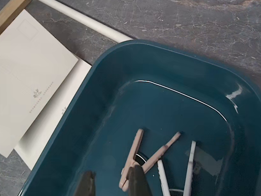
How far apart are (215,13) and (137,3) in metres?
0.115

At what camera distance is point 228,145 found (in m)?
0.237

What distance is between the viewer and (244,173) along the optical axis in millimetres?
199

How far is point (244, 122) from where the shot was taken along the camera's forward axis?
0.716 ft

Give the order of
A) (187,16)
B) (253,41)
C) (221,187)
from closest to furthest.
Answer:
(221,187) → (253,41) → (187,16)

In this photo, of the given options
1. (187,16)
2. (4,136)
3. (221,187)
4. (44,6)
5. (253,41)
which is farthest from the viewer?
(44,6)

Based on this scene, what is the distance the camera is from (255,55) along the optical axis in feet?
0.880

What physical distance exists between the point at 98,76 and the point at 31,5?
0.256m

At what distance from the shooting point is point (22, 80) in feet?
0.831

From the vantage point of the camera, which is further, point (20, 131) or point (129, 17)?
point (129, 17)

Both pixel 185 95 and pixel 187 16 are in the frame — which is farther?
pixel 187 16

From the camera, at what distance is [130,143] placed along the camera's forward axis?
255 mm

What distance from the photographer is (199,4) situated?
30.7cm

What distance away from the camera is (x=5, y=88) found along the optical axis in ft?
0.803

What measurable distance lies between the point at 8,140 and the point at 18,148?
0.034 metres

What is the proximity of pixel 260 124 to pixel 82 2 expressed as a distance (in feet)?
1.005

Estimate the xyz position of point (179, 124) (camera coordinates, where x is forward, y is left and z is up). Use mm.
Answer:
(253, -54, -25)

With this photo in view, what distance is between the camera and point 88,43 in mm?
322

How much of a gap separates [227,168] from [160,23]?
189 mm

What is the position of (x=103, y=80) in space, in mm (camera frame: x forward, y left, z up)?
(245, 32, 20)

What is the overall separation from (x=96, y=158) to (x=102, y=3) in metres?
0.233

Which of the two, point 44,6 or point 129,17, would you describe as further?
point 44,6

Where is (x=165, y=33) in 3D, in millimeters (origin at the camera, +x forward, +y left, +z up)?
(302, -49, 87)
